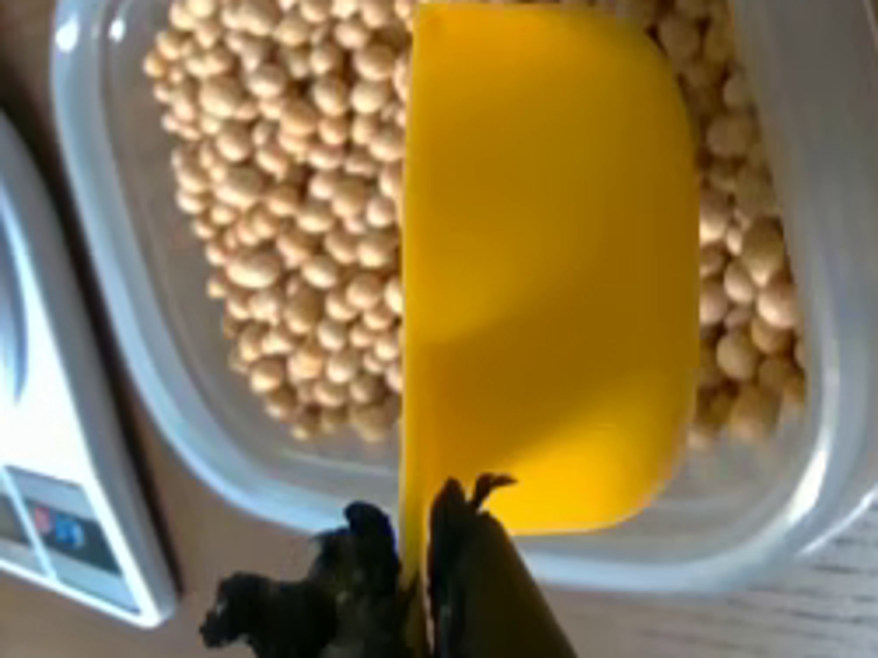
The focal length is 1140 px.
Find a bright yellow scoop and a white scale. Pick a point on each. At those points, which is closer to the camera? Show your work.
Bright yellow scoop: pixel (550, 250), depth ≈ 11.1 cm
White scale: pixel (22, 421), depth ≈ 41.3 cm
Compare the depths: 11.1 < 41.3
Answer: bright yellow scoop
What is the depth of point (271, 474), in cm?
21.8
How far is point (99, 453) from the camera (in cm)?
39.1
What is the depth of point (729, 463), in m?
0.157
